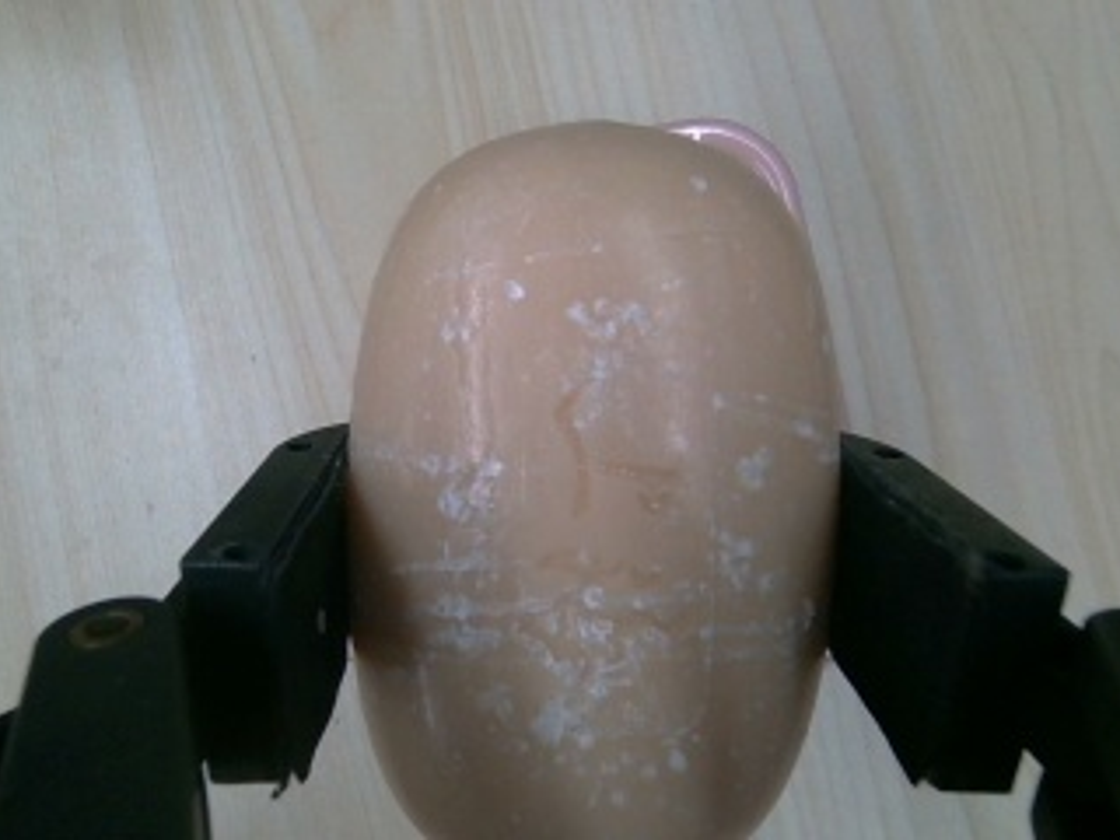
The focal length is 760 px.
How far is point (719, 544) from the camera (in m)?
0.071
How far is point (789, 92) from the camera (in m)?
0.202
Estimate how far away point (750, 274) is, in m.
0.075
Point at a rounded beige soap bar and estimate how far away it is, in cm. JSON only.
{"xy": [593, 474], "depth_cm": 7.0}
